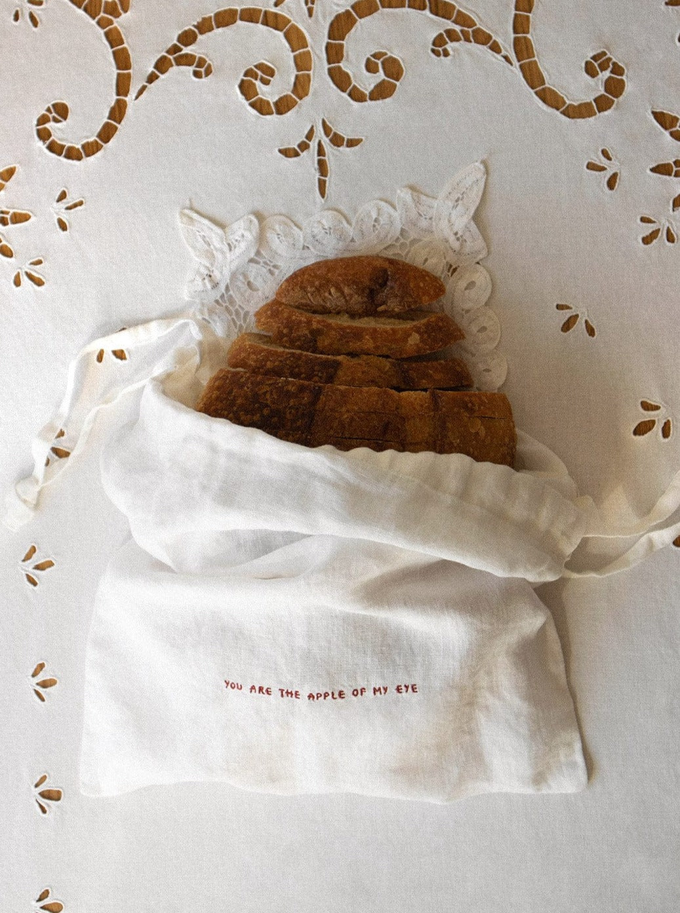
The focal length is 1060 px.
Prompt: How wide should I open the fingers to get around the white linen bag at <326, 617>? No need to be exact.
Response: 11 inches.

Prompt: Measure the bread slice at <364, 414> for me, longest side. No need to be exact.
Response: 7 inches.

Prompt: Estimate the distance that separates the lace doily at <372, 231> and the bread slice at <364, 414>. No need to be exact.
Response: 5 inches.

